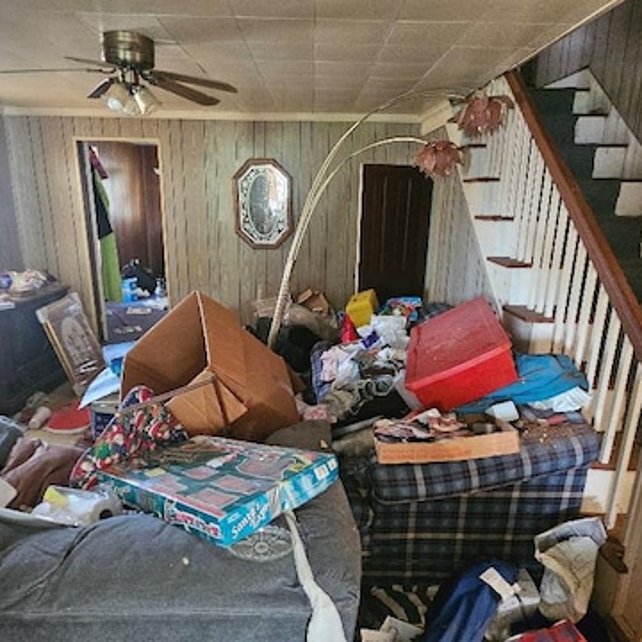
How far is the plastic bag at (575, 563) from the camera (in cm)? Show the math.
Endpoints: (575, 519), (575, 622)
True span ≈ 34.8 cm
Span in the image = 622 - 519 = 103 px
Focal length ≈ 460 px
Depth = focal length · true span / span in the image = 460 · 34.8 / 103 = 155.4 cm
